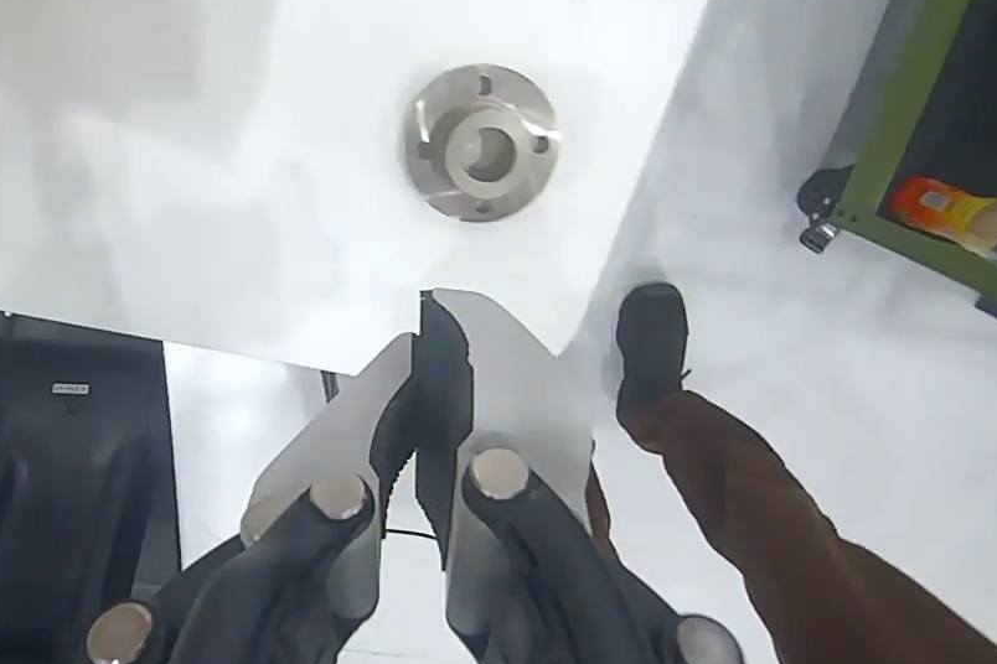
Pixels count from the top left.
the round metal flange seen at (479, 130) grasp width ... 2.2 inches
